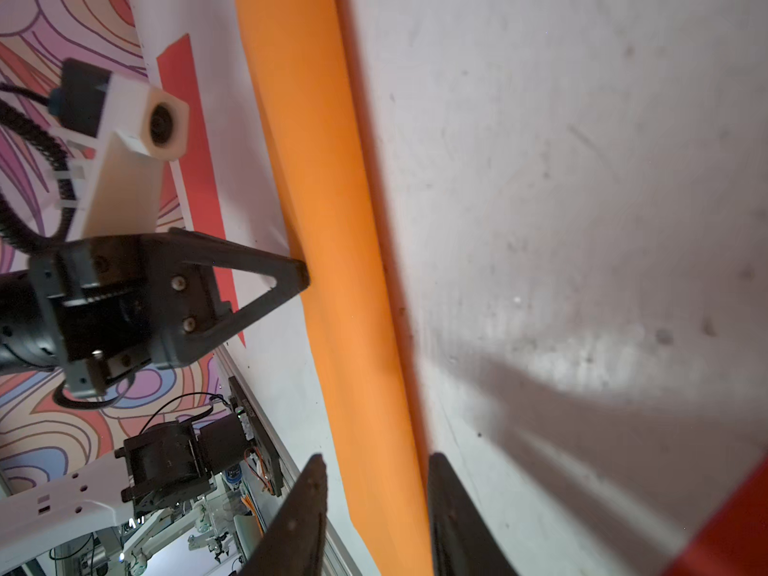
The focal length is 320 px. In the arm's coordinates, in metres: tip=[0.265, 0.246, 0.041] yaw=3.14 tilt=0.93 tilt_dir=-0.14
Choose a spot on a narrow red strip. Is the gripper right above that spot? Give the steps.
Narrow red strip: pixel (753, 541)
Where the gripper would land: (455, 423)
Error right in the picture ≈ 0.065 m
Error up in the picture ≈ 0.023 m, after correcting for the viewing angle (in raw pixels, the point is below the landing spot)
Picture right, in the arm's axes = (cos(yaw), sin(yaw)) = (cos(3.14), sin(3.14)) = (-1.000, 0.002)
Picture up, in the arm's axes = (-sin(yaw), cos(yaw)) = (-0.002, -1.000)
Move = error right × picture right + error up × picture up = 0.065 × (-1.000, 0.002) + 0.023 × (-0.002, -1.000) = (-0.065, -0.023) m
Target = tip + move = (0.265, 0.246) + (-0.065, -0.023) = (0.200, 0.223) m
Length of the move = √((-0.065)² + (-0.023)²) = 0.069 m
Lined up (within 0.02 m)? 0.069 ≥ 0.02, so no
